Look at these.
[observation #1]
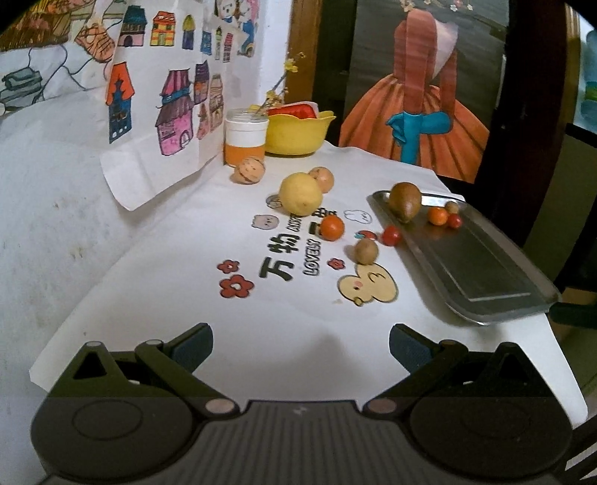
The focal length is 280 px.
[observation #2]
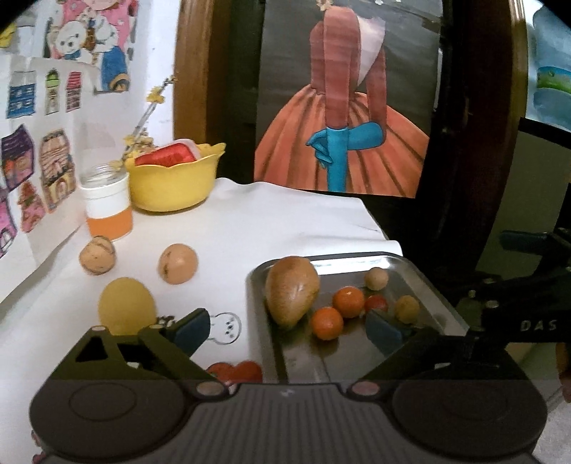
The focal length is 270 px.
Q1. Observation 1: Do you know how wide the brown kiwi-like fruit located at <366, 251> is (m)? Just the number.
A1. 0.028

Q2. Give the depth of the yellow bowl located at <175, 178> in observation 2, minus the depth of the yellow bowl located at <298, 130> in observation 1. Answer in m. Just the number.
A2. -0.146

